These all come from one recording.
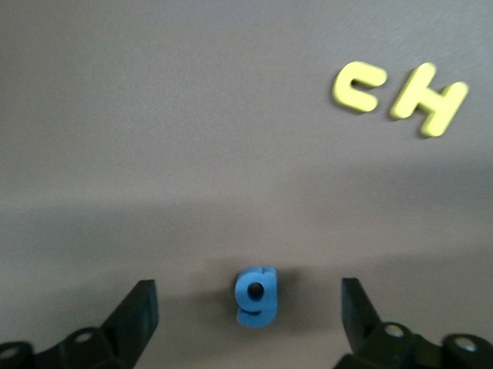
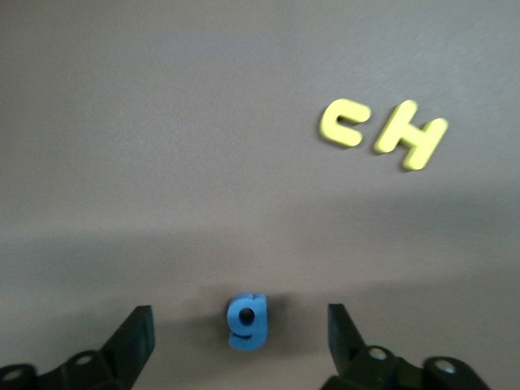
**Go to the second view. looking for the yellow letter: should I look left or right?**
right

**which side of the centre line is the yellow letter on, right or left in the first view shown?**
right

